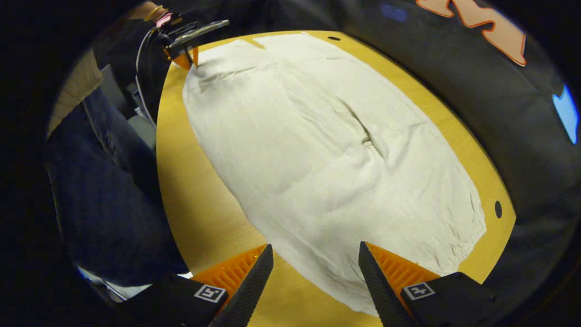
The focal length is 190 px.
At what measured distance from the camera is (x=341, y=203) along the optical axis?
0.693 ft

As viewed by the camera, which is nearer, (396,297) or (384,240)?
(396,297)

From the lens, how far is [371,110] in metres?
0.30

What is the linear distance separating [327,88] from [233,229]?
0.32 meters

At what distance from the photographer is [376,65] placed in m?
0.44

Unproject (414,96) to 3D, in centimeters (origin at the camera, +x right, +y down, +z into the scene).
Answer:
(31.4, -20.7, 36.1)

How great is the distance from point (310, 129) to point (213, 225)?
0.20 m

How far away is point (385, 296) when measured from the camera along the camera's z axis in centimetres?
6.0

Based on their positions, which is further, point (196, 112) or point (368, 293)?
point (196, 112)

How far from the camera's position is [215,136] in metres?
0.26

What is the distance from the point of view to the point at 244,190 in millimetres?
219

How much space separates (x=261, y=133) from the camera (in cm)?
26.3

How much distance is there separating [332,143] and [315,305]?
0.815ft

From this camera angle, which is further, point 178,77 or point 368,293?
point 178,77

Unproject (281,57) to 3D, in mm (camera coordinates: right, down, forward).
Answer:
(-34, -312, 399)

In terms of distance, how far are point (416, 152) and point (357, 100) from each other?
15.7 centimetres

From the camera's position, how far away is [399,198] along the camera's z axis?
0.21 metres
